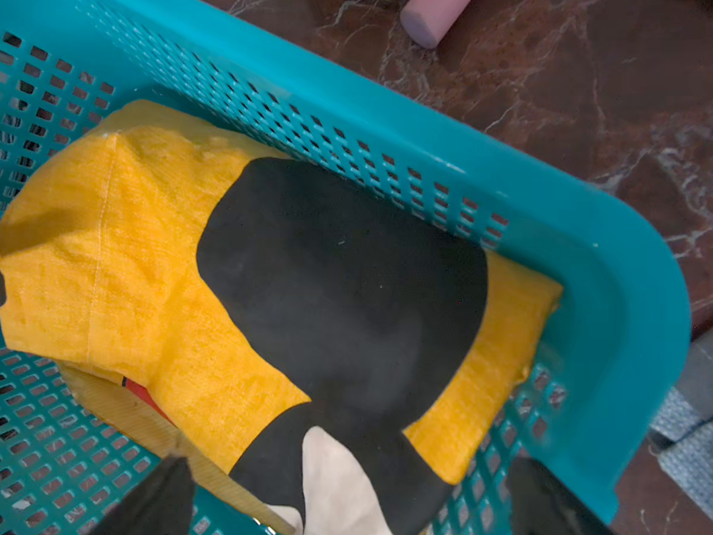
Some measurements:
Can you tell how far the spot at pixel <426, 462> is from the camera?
Around 166 millimeters
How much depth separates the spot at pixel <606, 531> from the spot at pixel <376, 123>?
Around 56 millimeters
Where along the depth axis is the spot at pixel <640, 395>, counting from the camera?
Around 112 millimeters
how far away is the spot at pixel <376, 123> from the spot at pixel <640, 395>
Around 105 millimeters
